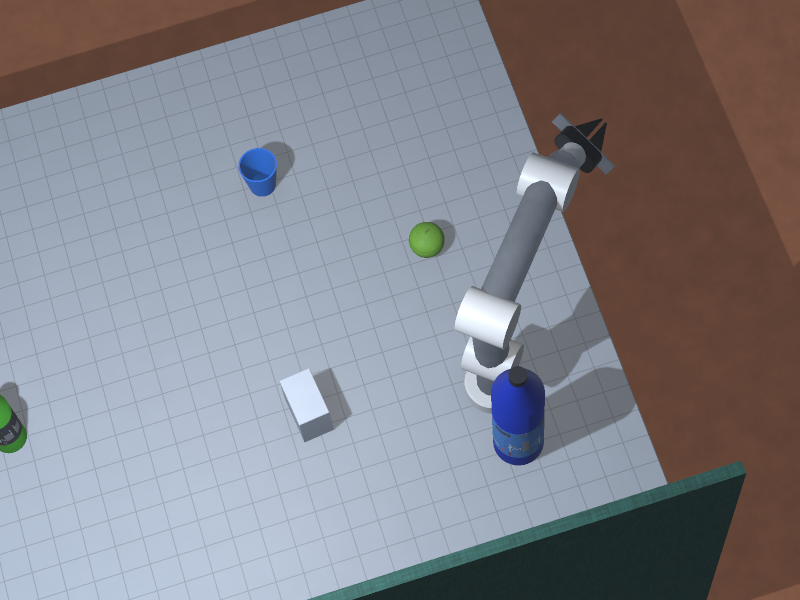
the block at pixel (306, 405) camera range ... 3.4m.
point (480, 402) depth (from camera) ... 3.4m.
the bottle at pixel (518, 415) z-depth ... 3.2m.
distance the bottle at pixel (518, 415) to point (514, 175) ... 0.6m.
